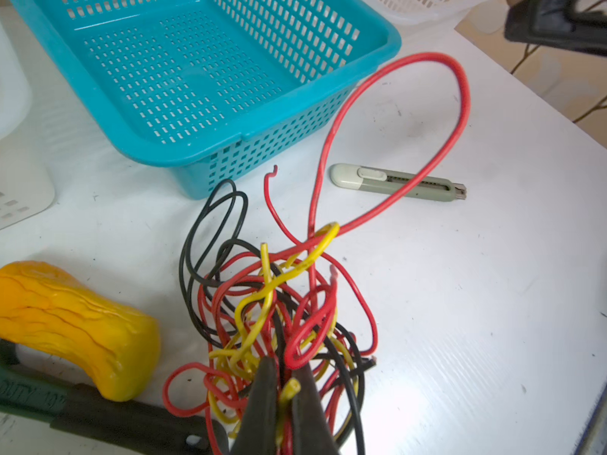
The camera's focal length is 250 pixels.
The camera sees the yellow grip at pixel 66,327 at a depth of 14.0 cm.
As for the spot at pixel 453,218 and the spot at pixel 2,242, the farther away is the spot at pixel 453,218.
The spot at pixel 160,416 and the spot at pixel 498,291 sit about 31.8 cm from each other.
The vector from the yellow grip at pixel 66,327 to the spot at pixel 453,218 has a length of 35.7 cm.
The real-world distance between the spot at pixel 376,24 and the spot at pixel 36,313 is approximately 33.8 cm.
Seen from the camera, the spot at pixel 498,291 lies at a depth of 27.6 cm.
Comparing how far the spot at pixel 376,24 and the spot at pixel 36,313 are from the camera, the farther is the spot at pixel 376,24.
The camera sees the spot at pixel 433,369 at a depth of 22.5 cm.
